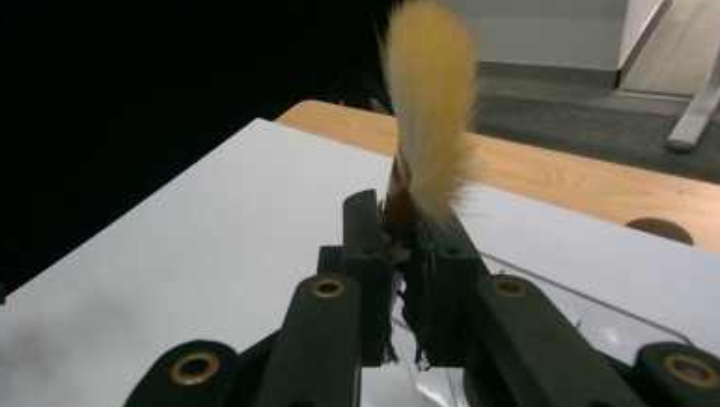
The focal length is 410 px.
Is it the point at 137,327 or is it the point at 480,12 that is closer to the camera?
the point at 137,327

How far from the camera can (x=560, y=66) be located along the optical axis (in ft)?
5.600

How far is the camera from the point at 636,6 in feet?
5.082

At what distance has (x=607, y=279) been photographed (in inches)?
12.02

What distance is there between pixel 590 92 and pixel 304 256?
168.1 centimetres

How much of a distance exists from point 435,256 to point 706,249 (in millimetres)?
333

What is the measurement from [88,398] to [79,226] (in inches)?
25.92

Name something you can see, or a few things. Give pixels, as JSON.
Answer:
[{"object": "brush", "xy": [429, 114]}]

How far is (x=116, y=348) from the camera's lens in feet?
1.241

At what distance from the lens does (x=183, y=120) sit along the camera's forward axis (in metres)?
0.994

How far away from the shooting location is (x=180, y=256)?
452 mm

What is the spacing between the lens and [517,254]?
1.123 feet

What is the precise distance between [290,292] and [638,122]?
61.64 inches

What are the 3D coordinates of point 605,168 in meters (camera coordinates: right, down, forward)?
(0.250, -0.035, 0.415)

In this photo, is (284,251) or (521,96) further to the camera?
(521,96)

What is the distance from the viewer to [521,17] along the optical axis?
1696mm

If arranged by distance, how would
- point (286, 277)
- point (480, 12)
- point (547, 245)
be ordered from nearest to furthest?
point (547, 245)
point (286, 277)
point (480, 12)

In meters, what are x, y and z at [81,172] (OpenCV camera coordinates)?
(-0.593, -0.065, 0.847)
